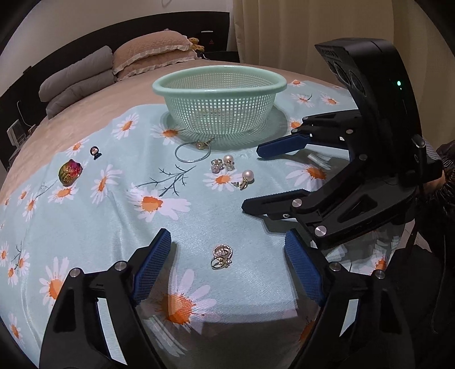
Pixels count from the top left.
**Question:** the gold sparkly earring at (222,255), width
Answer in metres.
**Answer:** 0.013m

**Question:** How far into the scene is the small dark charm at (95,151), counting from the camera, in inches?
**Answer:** 8.4in

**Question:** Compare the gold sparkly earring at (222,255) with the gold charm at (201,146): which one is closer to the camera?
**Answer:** the gold sparkly earring

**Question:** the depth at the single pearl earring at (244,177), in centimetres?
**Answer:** 17.6cm

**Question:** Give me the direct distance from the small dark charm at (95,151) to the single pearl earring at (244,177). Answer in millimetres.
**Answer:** 232mm

